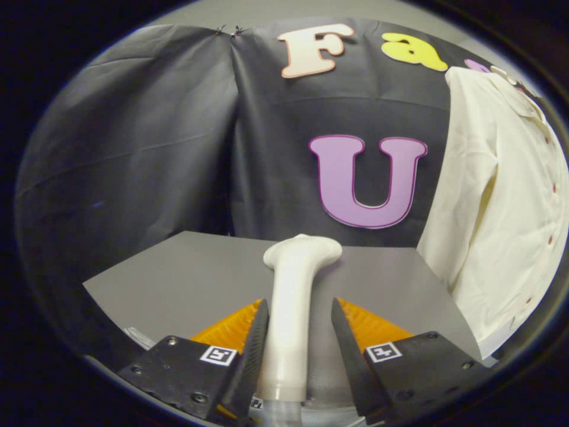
Tell me how far into the scene the grey desk near (x=186, y=279) sits, measured from the camera. Measure in centimeters.
23.3

What's the distance to the spot at (x=453, y=271) from the camera position in centimeters?
15.8

Quick check: how far is the grey desk near (x=186, y=279) from the spot at (x=348, y=95) in centimeters?
61.7

Is the spot at (x=200, y=248) in front of the spot at (x=386, y=267), as seen from the camera? Write 1 for yes and 0 for no.
0

Distance of the spot at (x=191, y=322) from the lens in centimeters?
15.0

Estimate the distance between the camera and the spot at (x=192, y=346). Measure in centimeters.
6.4

How far off is the spot at (x=348, y=95) from whoever took this picture in centimeters?
43.7

What's the depth of the spot at (x=285, y=100) in this frame in centimeters?
49.7

